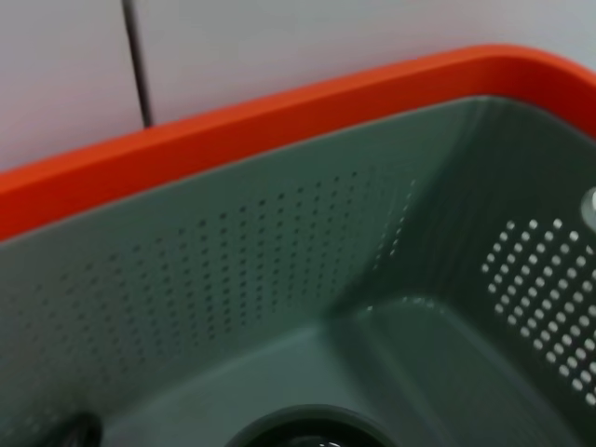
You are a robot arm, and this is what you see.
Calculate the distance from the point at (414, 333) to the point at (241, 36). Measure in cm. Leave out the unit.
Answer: 23.6
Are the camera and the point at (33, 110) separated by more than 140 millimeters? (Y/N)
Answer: Y.
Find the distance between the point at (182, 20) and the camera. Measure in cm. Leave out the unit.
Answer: 21.3
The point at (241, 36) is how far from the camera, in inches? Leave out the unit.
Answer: 9.0
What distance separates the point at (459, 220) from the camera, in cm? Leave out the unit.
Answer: 33.9
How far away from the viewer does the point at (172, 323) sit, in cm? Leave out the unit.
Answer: 28.9
